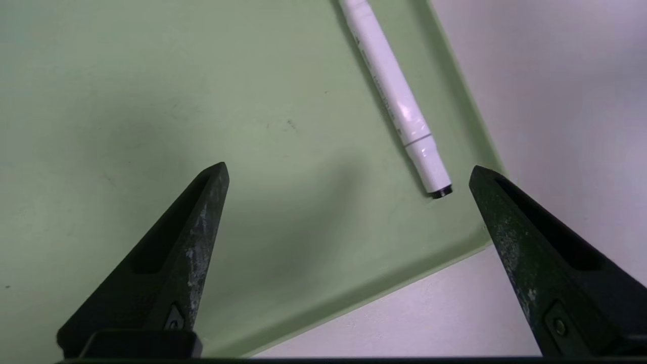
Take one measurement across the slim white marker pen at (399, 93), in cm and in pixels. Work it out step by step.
True size: about 1.8 cm
Endpoints: (382, 102), (410, 89)
Size in the image = sqrt((410 - 382)^2 + (102 - 89)^2) = 31 px
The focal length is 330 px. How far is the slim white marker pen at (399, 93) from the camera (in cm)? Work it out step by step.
Distance = focal length * true size / size in the image = 330 * 1.8 / 31 = 19.2 cm
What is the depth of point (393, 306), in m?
0.198
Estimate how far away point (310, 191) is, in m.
0.198
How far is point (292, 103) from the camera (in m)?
0.201
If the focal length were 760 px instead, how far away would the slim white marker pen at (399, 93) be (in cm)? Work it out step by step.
Distance = focal length * true size / size in the image = 760 * 1.8 / 31 = 44.1 cm
